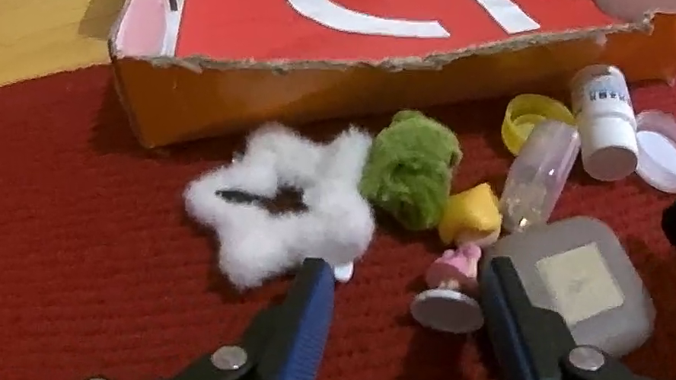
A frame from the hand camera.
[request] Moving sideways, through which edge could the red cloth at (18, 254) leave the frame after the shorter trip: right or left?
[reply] Left.
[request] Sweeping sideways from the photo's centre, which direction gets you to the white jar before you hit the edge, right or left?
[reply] Right.
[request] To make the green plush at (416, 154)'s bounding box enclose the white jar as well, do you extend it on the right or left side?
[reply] Right.
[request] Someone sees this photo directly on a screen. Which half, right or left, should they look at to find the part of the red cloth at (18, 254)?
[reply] Left.
